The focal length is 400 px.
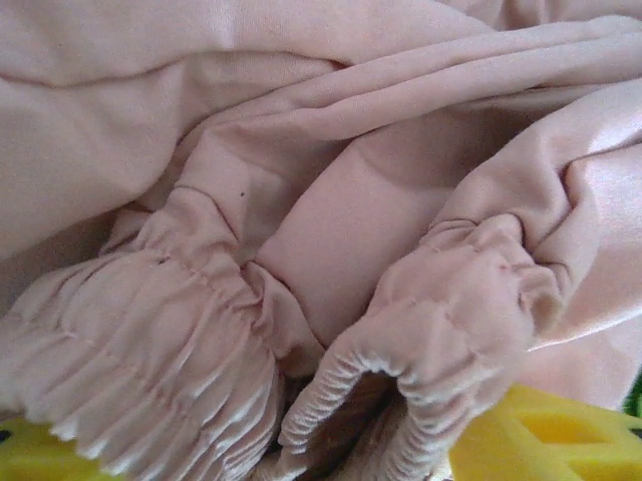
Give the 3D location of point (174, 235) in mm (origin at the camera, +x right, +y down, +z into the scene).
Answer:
(-25, -1, 70)

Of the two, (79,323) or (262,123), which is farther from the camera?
(262,123)

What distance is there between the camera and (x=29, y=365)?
0.177ft

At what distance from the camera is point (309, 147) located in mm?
83

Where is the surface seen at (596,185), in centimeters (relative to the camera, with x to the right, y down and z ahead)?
(5.3, -1.0, 7.3)

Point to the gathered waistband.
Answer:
(171, 352)

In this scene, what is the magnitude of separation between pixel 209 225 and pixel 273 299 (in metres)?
0.018

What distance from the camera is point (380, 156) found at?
0.084 metres

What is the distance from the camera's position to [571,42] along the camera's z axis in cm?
8.6

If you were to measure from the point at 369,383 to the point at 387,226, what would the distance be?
0.107 feet

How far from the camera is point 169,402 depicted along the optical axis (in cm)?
6.1

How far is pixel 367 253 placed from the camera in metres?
0.081

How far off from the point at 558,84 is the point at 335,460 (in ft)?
0.302

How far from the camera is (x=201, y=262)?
0.230 ft

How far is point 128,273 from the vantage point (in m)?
0.062

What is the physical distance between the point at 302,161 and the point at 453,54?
0.039 meters
